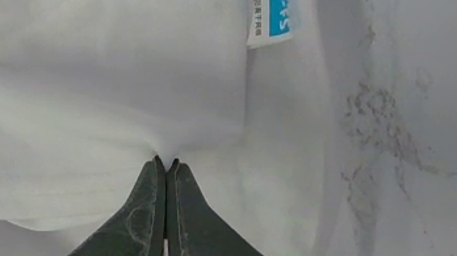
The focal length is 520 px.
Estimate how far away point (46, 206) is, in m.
0.22
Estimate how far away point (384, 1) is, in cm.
15.2
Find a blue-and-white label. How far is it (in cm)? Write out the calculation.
Position in the image: (272, 16)
Edge pixels: (251, 4), (290, 4)
Size in pixels = 290 - 251 = 39 px
Actual size ≈ 1.3 cm
Distance from the camera = focal length × actual size / size in pixels = 520 × 1.3 / 39 = 17.3 cm
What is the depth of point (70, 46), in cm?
20.6
